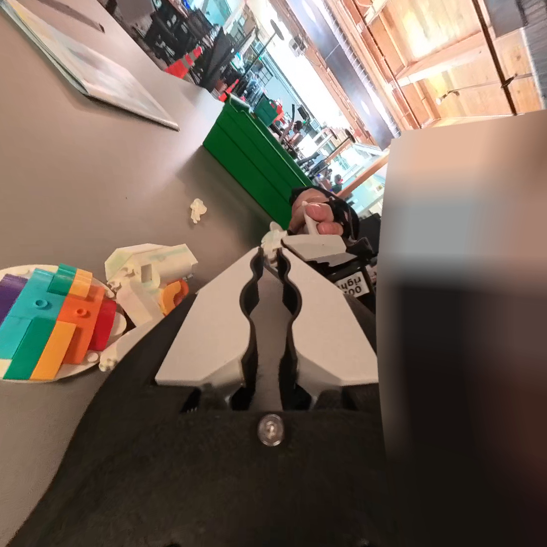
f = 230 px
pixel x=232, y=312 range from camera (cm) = 8.6
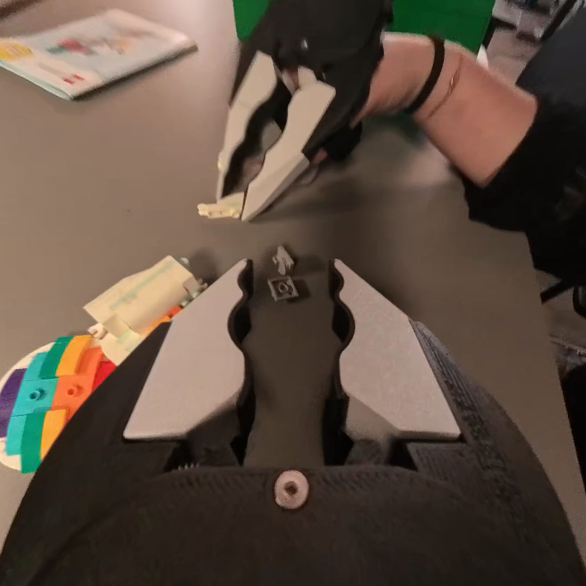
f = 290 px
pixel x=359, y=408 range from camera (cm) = 6.8
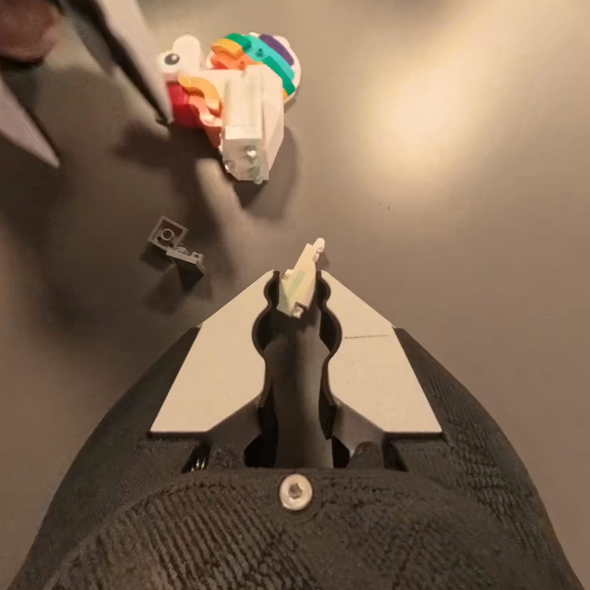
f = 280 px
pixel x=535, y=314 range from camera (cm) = 16.0
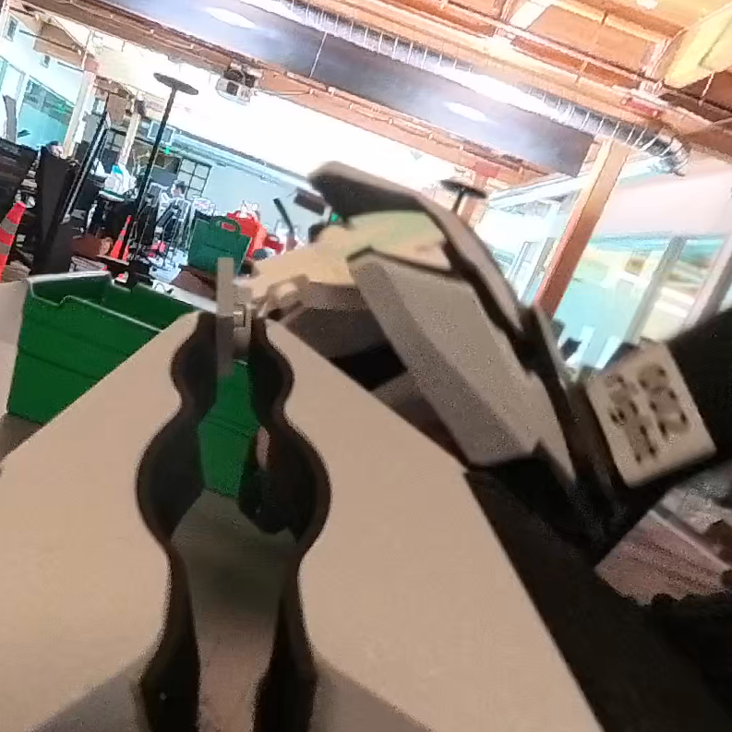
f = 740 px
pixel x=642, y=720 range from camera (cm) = 7.0
